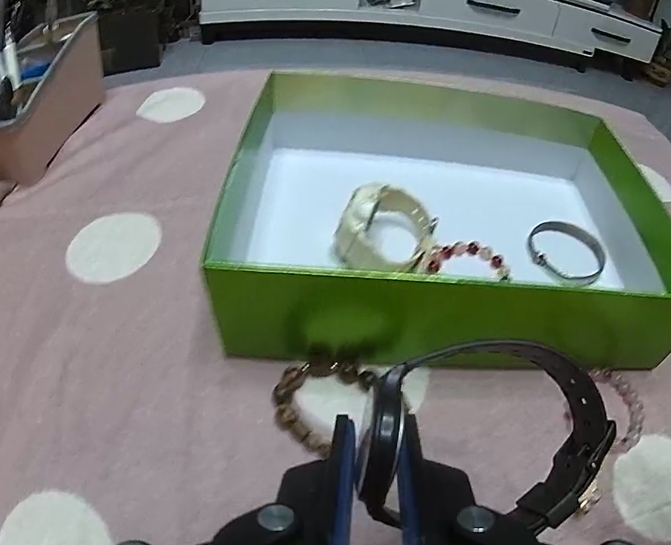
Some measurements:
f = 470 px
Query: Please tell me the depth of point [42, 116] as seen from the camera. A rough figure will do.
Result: About 14 inches from the camera.
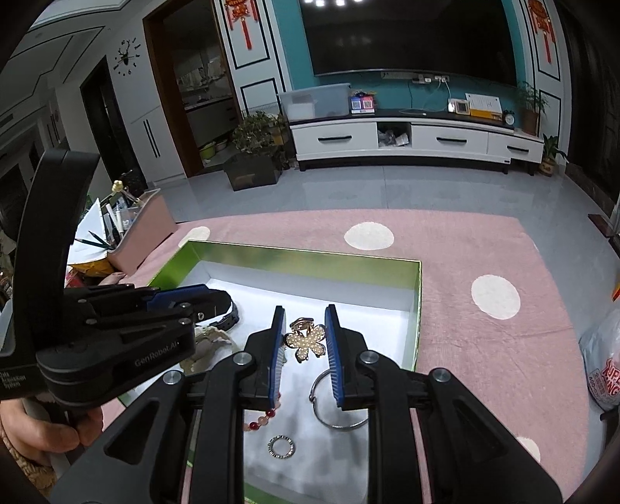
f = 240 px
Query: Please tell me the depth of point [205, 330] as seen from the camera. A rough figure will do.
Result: About 9 inches from the camera.
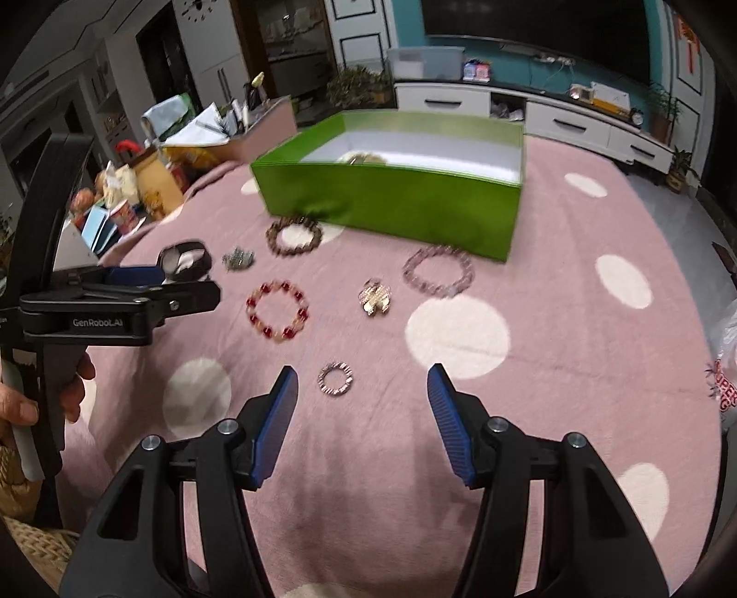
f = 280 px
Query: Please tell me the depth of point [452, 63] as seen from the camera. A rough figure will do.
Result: About 48 inches from the camera.
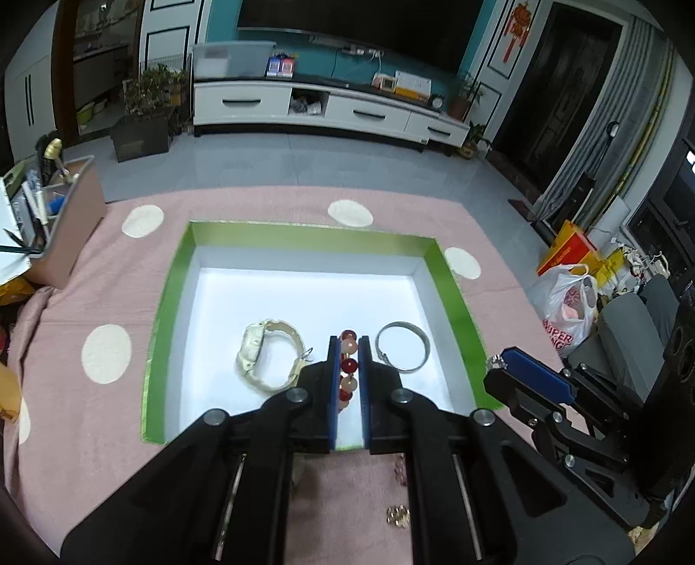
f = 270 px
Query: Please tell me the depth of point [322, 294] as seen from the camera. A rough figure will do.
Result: About 12 inches from the camera.
